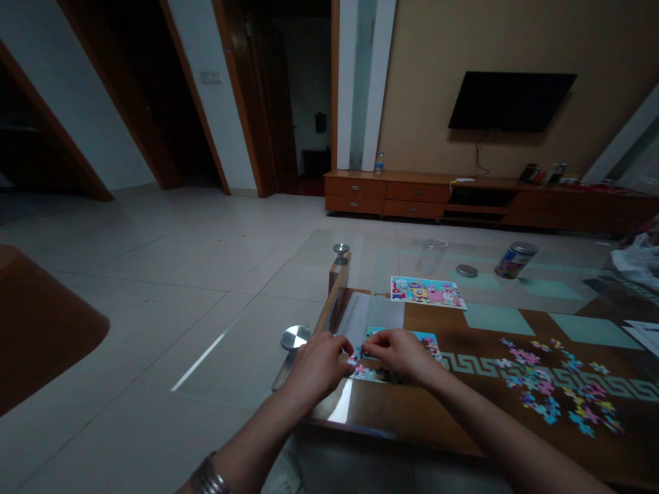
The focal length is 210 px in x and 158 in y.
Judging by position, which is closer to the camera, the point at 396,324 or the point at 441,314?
the point at 396,324

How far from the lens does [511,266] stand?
0.484 meters

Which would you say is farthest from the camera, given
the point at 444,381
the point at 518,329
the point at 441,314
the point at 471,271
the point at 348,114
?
the point at 348,114

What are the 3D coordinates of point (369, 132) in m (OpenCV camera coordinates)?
(0.318, -1.202, 1.643)

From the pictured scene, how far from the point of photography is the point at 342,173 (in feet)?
6.098

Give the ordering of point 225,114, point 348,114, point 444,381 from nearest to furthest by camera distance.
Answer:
point 444,381 < point 348,114 < point 225,114

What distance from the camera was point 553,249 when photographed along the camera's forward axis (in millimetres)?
1505

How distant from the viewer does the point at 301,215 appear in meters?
1.970

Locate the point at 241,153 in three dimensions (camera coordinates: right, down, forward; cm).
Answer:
(-79.6, -114.7, 206.4)

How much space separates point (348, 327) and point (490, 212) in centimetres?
165.4

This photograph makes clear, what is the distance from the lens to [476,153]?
156.3cm

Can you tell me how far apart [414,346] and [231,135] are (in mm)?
2436

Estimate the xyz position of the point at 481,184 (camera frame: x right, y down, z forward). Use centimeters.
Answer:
(121.4, -66.8, 156.8)

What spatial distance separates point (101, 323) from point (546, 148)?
9.601ft

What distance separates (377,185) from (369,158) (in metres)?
0.408

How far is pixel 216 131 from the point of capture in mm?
1973

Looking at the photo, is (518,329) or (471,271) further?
(471,271)

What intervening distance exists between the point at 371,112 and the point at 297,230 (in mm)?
1300

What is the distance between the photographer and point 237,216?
1.961 m

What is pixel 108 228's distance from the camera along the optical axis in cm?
175.5

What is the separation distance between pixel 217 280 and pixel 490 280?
3.779 ft

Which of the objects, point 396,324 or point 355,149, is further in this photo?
point 355,149

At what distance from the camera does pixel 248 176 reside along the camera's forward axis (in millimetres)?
2235
